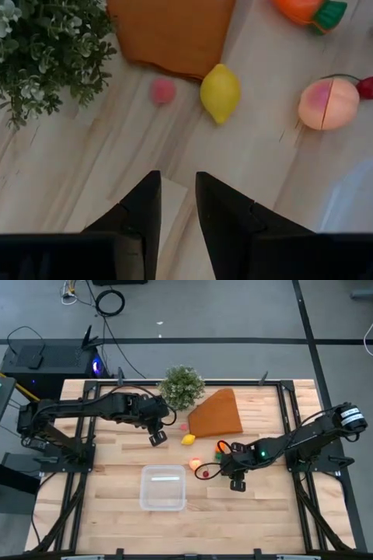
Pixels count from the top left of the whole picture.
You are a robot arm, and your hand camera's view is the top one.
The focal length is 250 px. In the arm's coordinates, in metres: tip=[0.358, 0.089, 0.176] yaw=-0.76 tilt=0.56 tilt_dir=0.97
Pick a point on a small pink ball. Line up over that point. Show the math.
Small pink ball: pixel (162, 90)
Spot straight below the gripper: (181, 191)
Offset right in the image ~ -0.019 m
Offset up in the image ~ 0.112 m
Image right, in the arm's axes = (cos(yaw), sin(yaw)) = (cos(-0.76), sin(-0.76)) = (0.725, -0.689)
Image up, in the arm's axes = (-sin(yaw), cos(yaw)) = (0.689, 0.725)
Move = offset right * image right + offset up * image up = -0.019 * (0.725, -0.689) + 0.112 * (0.689, 0.725) = (0.063, 0.094) m
Goal = tip + move = (0.358, 0.089) + (0.063, 0.094) = (0.421, 0.183) m
Length of the move = sqrt(0.063**2 + 0.094**2) = 0.113 m
Lined up before moving (within 0.02 m)? 0.113 >= 0.02, so no
